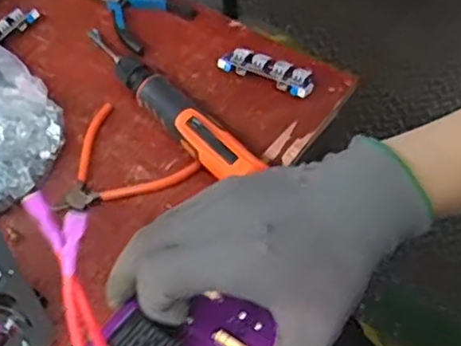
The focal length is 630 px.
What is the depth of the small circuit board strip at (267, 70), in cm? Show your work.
Edge pixels: (221, 55), (314, 88)
True size ≈ 11.0 cm
Apparent size = sqrt((314 - 221)^2 + (88 - 55)^2) = 99 px
Distance = focal length * true size / apparent size = 630 * 11.0 / 99 = 70.0 cm
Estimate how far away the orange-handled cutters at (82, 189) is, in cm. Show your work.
Edge pixels: (54, 210), (201, 165)
True size ≈ 15.5 cm
Apparent size = sqrt((201 - 54)^2 + (210 - 165)^2) = 154 px
Distance = focal length * true size / apparent size = 630 * 15.5 / 154 = 63.4 cm
